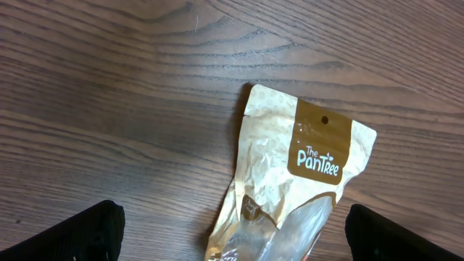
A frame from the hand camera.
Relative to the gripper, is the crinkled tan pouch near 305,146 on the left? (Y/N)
N.
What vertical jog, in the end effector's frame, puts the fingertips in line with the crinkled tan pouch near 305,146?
29 millimetres down.
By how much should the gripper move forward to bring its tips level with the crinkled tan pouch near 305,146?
Around 106 millimetres.
